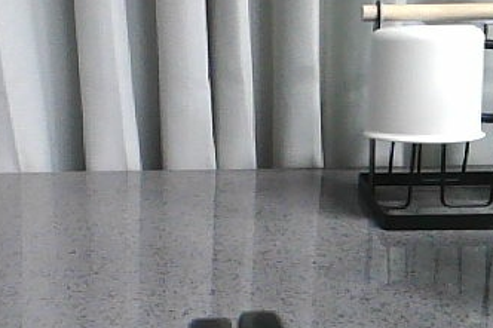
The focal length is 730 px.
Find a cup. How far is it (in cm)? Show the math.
Position in the image: (425, 74)
Edges: (448, 25), (448, 141)
Size in pixels = 141 - 25 = 116 px
Real size ~ 8.7 cm
Distance from the camera = focal length * real size / size in pixels = 730 * 8.7 / 116 = 54.7 cm
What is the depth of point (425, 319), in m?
0.447
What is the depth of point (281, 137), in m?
0.803
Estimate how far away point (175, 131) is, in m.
0.782
